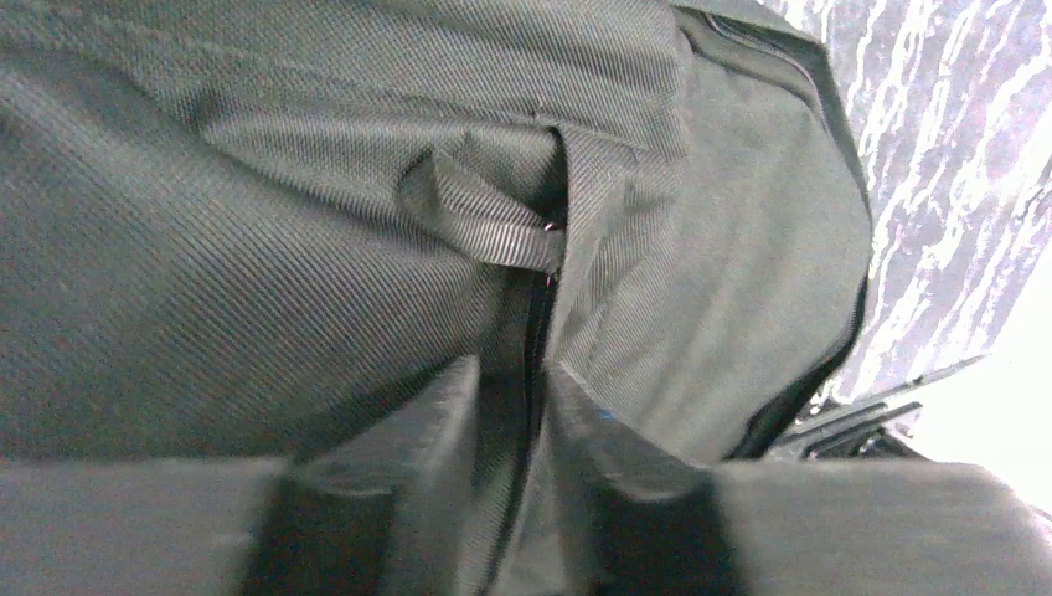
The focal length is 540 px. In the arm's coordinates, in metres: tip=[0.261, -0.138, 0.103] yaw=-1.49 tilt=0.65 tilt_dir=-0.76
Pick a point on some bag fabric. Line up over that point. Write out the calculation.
Bag fabric: at (338, 193)
Going straight down, the gripper lands at: (507, 367)
Gap right in the picture ≈ -0.038 m
Gap up in the picture ≈ 0.053 m
Picture right, in the arm's axes = (cos(yaw), sin(yaw)) = (cos(-1.49), sin(-1.49)) = (0.081, -0.997)
Picture up, in the arm's axes = (-sin(yaw), cos(yaw)) = (0.997, 0.081)
Move = gap right × picture right + gap up × picture up = -0.038 × (0.081, -0.997) + 0.053 × (0.997, 0.081) = (0.050, 0.042) m
New position = tip + move = (0.261, -0.138) + (0.050, 0.042) = (0.311, -0.096) m
Length of the move = √(0.050² + 0.042²) = 0.065 m
Lined up to begin with (within 0.02 m)? 0.065 ≥ 0.02, so no
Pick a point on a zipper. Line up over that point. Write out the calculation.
Zipper: at (728, 31)
Going straight down, the gripper lands at: (507, 367)
Gap right in the picture ≈ 0.110 m
Gap up in the picture ≈ 0.084 m
Picture right, in the arm's axes = (cos(yaw), sin(yaw)) = (cos(-1.49), sin(-1.49)) = (0.081, -0.997)
Picture up, in the arm's axes = (-sin(yaw), cos(yaw)) = (0.997, 0.081)
Move = gap right × picture right + gap up × picture up = 0.110 × (0.081, -0.997) + 0.084 × (0.997, 0.081) = (0.093, -0.103) m
New position = tip + move = (0.261, -0.138) + (0.093, -0.103) = (0.354, -0.241) m
Length of the move = √(0.093² + (-0.103)²) = 0.139 m
Lined up to begin with (within 0.02 m)? 0.139 ≥ 0.02, so no
